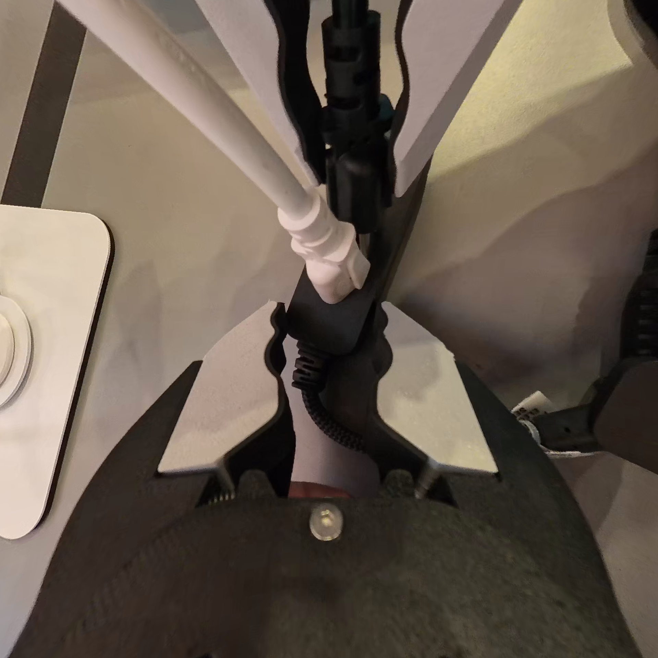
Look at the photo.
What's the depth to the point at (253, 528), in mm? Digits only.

48

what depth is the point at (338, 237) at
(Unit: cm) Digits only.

9.7

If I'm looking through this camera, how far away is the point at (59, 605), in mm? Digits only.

43

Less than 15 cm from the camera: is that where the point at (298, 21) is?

Yes

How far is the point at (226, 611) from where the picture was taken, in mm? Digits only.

40

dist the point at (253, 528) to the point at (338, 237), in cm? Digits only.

8.5

